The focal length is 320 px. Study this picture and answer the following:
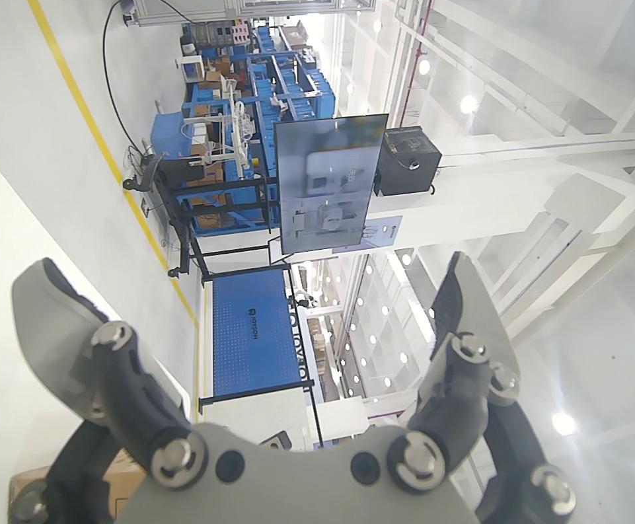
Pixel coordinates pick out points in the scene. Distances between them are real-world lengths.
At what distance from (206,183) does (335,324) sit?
4891mm

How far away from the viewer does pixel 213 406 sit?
10.043 feet

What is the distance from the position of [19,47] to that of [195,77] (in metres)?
3.634

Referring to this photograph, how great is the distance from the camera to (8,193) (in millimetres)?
294

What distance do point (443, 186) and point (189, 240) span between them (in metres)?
2.853

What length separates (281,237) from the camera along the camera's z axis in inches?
115.34

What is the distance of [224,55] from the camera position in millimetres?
4598

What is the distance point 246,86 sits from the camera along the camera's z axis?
13.582 feet

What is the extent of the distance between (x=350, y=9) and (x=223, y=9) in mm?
1089

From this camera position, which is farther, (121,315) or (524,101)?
(524,101)

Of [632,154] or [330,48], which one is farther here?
[330,48]

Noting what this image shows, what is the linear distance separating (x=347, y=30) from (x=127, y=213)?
227.99 inches

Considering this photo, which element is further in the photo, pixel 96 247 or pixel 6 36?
pixel 96 247

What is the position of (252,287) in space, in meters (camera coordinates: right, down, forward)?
(-0.805, 0.316, 3.888)

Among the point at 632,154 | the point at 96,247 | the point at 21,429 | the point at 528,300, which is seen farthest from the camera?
the point at 528,300

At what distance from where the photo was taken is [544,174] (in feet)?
12.125

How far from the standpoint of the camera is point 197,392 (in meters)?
3.059

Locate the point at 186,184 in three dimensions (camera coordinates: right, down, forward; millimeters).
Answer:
(-1091, -645, 2533)

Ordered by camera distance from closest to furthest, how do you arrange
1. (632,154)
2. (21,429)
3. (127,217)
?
(21,429) → (127,217) → (632,154)

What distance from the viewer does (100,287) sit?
155.7 cm

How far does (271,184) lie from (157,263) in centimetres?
112.5

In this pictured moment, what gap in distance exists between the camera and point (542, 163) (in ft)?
12.577

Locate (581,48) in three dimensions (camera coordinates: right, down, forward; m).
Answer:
(3.441, -2.759, 3.866)
